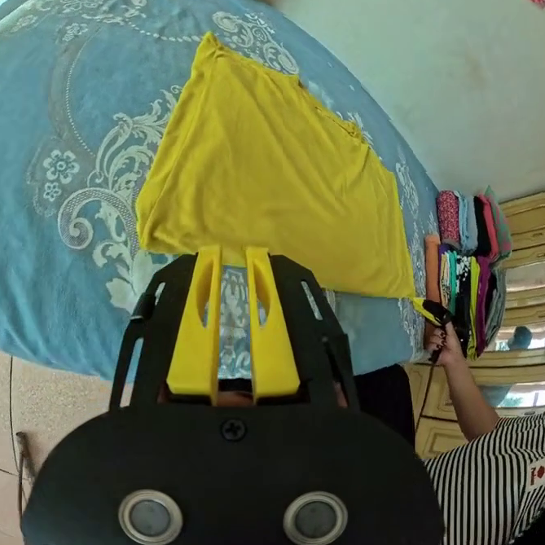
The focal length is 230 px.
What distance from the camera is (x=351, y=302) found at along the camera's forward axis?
0.528 metres

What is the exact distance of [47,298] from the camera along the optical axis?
6.57 inches

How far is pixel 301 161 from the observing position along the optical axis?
0.423 meters

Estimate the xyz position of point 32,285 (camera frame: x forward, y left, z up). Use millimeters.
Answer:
(155, 254, -20)

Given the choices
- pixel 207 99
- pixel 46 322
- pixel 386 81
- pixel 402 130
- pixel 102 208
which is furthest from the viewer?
pixel 402 130

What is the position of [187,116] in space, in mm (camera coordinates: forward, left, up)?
(286, 124, 243)

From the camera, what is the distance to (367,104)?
0.839 m

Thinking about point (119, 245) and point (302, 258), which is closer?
point (119, 245)

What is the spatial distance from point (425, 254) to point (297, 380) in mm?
1198

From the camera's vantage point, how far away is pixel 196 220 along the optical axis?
0.902 ft

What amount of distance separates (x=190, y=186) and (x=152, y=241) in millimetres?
92

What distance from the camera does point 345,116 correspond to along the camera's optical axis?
0.651m

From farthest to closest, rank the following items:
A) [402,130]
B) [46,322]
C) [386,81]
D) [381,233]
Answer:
1. [402,130]
2. [386,81]
3. [381,233]
4. [46,322]

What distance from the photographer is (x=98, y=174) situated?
0.697ft

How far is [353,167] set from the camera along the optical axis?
1.904ft

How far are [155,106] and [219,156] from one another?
0.138m

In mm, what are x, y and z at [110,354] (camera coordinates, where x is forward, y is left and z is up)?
(209, 181, -99)

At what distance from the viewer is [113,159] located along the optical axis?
22.5cm

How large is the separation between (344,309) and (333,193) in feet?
0.843

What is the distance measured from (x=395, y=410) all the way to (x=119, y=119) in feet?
2.943

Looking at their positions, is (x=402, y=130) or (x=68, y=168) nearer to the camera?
(x=68, y=168)

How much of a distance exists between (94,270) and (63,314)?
63mm
